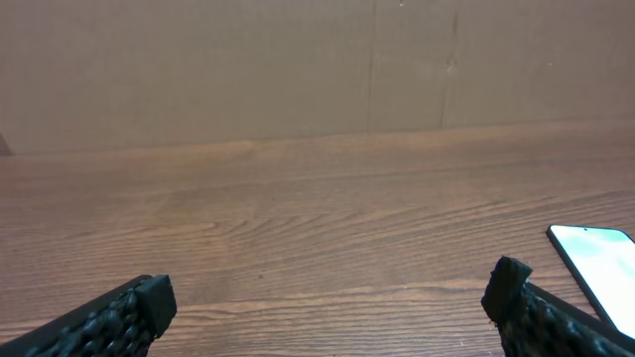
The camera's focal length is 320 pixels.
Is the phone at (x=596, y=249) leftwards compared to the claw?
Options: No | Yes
No

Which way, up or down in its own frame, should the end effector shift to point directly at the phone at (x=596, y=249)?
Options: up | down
down

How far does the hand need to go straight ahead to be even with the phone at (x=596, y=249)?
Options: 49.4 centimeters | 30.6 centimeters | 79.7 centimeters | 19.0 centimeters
19.0 centimeters

